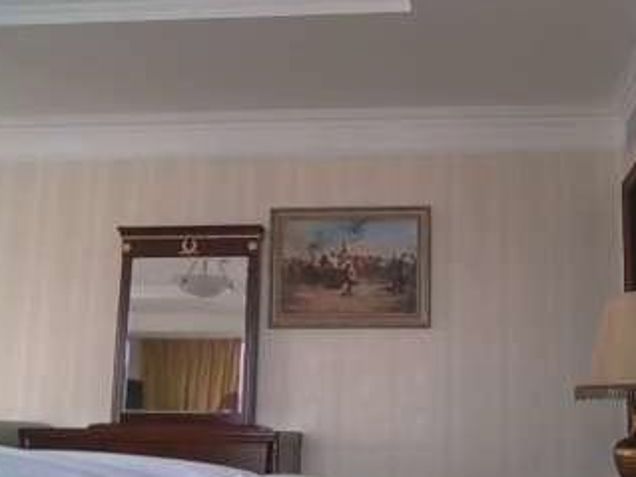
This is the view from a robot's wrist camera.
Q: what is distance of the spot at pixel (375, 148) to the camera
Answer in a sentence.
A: The scene depth at the spot at pixel (375, 148) is 13 feet.
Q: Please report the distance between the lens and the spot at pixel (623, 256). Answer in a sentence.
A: From the viewpoint of this photo, the spot at pixel (623, 256) is 12 feet away.
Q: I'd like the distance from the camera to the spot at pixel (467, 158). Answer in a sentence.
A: The camera sees the spot at pixel (467, 158) at a depth of 13 feet.
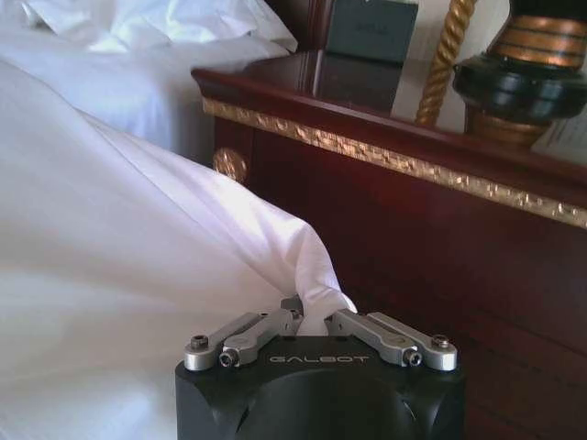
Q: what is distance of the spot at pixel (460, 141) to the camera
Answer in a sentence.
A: The scene depth at the spot at pixel (460, 141) is 1 foot.
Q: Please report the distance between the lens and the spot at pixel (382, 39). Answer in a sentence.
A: From the viewpoint of this photo, the spot at pixel (382, 39) is 2 feet away.
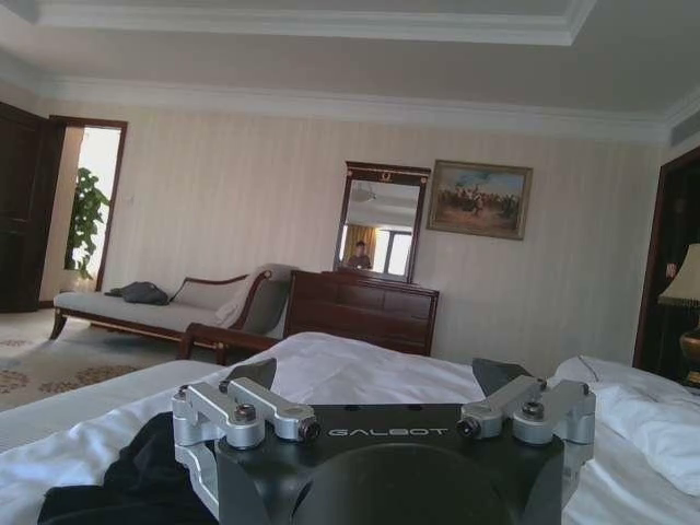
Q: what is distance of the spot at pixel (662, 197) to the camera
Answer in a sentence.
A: The scene depth at the spot at pixel (662, 197) is 10 feet.
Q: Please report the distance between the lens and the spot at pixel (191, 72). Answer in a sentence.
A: From the viewpoint of this photo, the spot at pixel (191, 72) is 12 feet away.
